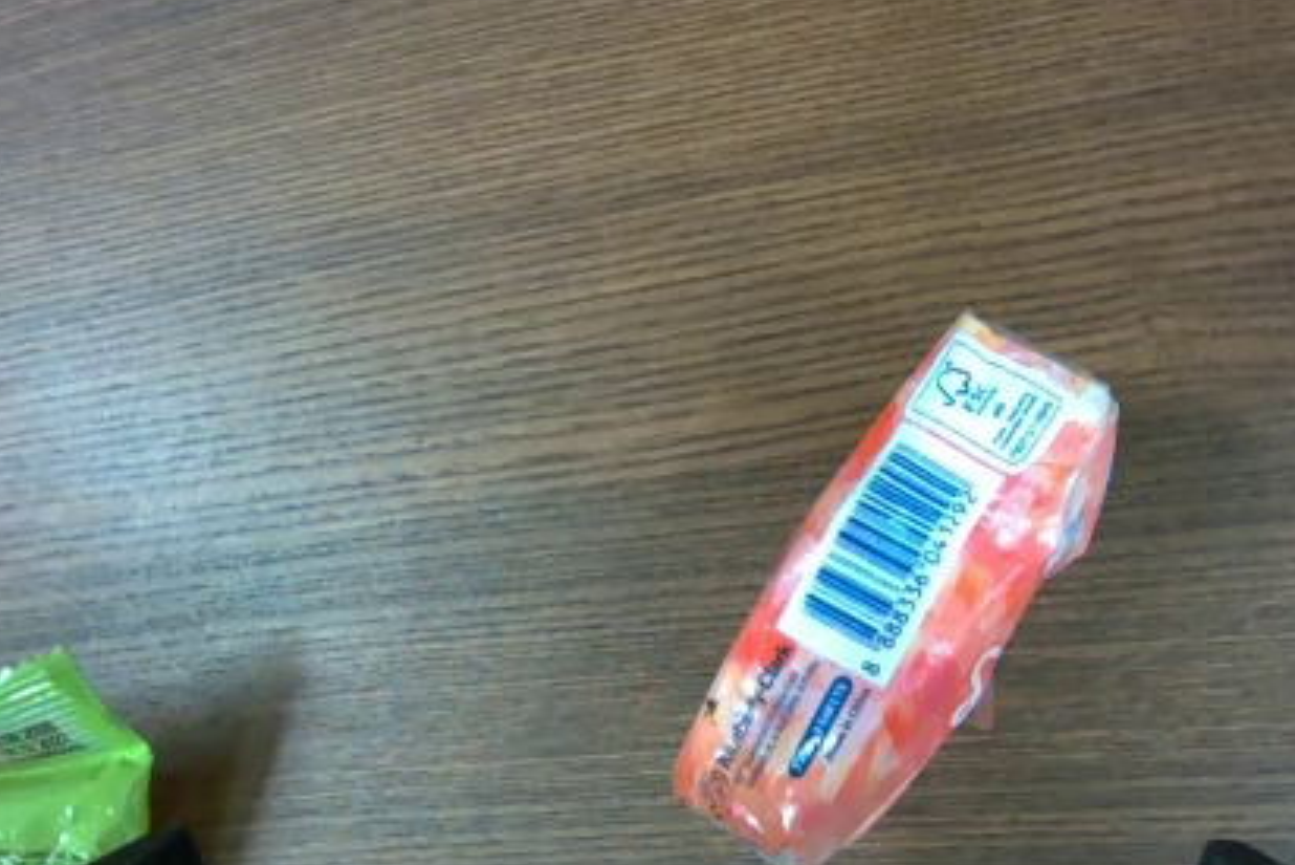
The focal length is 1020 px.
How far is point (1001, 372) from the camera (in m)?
0.13
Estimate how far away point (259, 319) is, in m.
0.21
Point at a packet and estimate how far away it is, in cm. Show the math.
Pixel: (960, 504)
Edges: (743, 839), (1057, 363)
Size in pixels = √((1057 - 743)² + (839 - 363)²) = 570 px
True size ≈ 7.1 cm
Distance = focal length × true size / size in pixels = 1020 × 7.1 / 570 = 12.7 cm
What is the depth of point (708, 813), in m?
0.13
